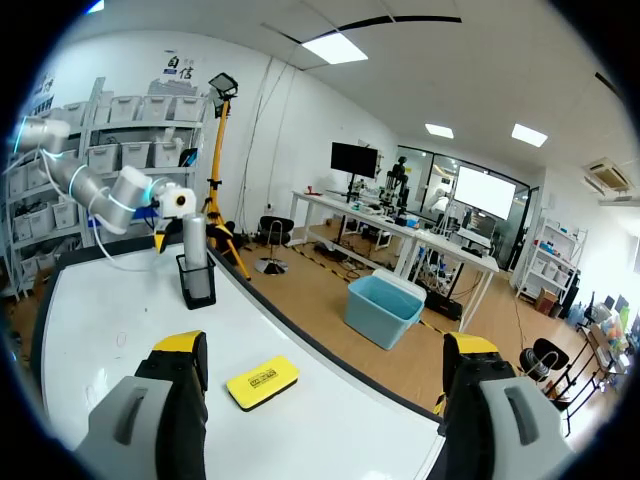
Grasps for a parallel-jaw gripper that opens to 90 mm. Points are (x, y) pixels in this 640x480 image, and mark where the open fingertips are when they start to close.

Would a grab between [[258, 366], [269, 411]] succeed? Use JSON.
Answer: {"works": true}

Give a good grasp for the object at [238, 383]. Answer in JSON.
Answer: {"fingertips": [[256, 365], [281, 405]]}

